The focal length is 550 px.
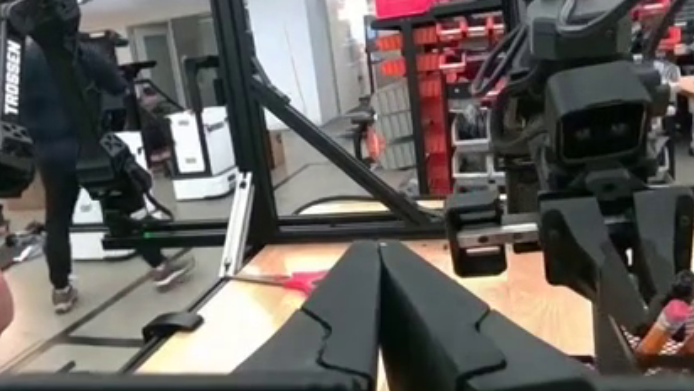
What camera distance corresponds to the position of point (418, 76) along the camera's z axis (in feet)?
8.151

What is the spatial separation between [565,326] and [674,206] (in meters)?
0.206

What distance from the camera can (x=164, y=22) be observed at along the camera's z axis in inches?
181.25

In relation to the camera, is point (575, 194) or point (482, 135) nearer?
point (575, 194)

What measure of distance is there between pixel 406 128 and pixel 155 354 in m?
2.212

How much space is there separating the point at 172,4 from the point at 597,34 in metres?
4.854

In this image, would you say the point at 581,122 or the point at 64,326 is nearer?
the point at 581,122

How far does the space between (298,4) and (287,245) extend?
4.332 metres

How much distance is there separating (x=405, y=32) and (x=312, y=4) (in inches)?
97.50

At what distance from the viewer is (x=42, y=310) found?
2755 mm

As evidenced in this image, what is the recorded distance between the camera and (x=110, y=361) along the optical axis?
216.5 cm

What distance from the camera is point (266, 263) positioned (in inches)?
27.45

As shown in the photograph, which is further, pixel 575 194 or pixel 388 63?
pixel 388 63

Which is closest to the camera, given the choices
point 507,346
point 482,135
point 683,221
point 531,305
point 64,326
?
point 507,346

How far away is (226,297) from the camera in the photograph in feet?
2.020

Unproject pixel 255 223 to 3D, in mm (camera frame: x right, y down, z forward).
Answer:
(-128, 38, 753)

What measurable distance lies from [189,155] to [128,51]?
1.393 metres

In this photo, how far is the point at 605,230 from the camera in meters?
0.299

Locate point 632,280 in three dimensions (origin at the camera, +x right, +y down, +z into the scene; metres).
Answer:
(0.141, 0.042, 0.277)

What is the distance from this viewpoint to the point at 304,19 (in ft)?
15.482

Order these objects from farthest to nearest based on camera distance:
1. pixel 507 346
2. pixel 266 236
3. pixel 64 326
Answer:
pixel 64 326, pixel 266 236, pixel 507 346

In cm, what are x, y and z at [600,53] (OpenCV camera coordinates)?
(15.6, -8.8, 33.8)

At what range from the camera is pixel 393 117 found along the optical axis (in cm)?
267.4
